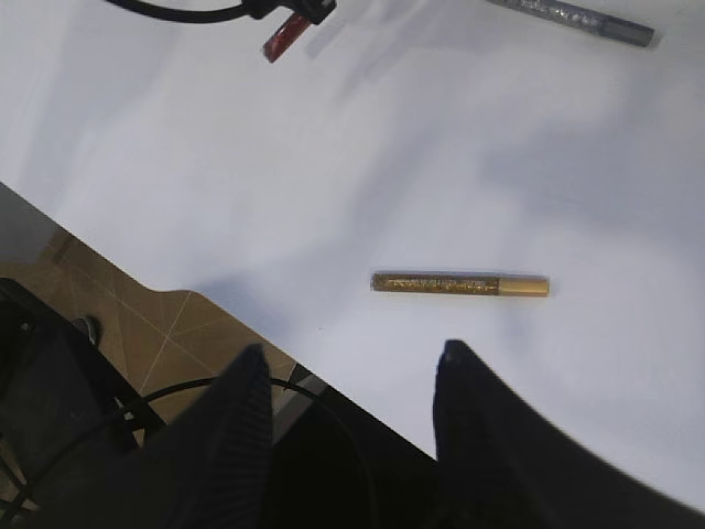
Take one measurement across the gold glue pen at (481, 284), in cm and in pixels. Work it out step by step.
Actual size ~ 13.0 cm
Edge pixels: (371, 280), (548, 287)
Size in the image = sqrt((548 - 371)**2 + (287 - 280)**2) = 177 px
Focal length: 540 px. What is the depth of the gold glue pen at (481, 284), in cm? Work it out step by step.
Depth = focal length * actual size / size in the image = 540 * 13.0 / 177 = 39.7 cm
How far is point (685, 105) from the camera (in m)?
0.362
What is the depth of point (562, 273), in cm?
38.0
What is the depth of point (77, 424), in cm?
52.7
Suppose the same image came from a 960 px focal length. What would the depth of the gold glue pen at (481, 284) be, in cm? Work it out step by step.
Depth = focal length * actual size / size in the image = 960 * 13.0 / 177 = 70.5 cm
